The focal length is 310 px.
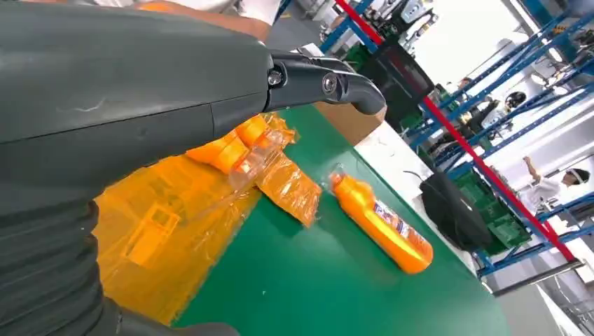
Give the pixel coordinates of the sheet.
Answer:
[162,232]

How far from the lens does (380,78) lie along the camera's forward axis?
223.9 cm
